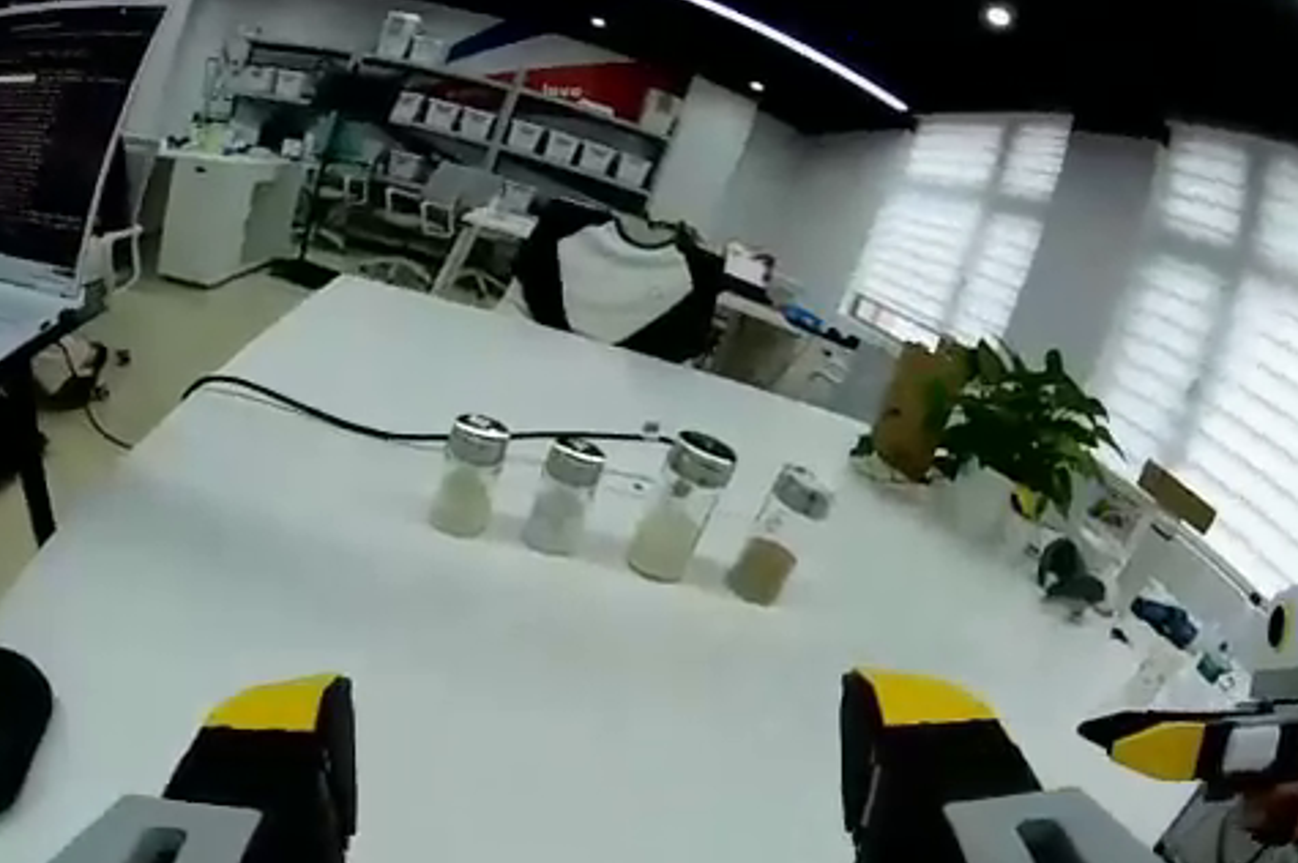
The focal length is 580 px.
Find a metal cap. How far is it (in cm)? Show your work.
Pixel: (698, 460)
Opposite edges: (672, 445), (731, 475)
Size in the image = √((731 − 672)² + (475 − 445)²) = 66 px
Physical size ≈ 5.2 cm
Depth = focal length × physical size / size in the image = 580 × 5.2 / 66 = 45.7 cm
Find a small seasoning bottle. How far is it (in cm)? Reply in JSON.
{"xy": [479, 441], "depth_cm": 41.4}
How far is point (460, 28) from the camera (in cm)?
415.4
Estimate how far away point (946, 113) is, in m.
3.152
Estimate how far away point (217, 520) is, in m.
0.343
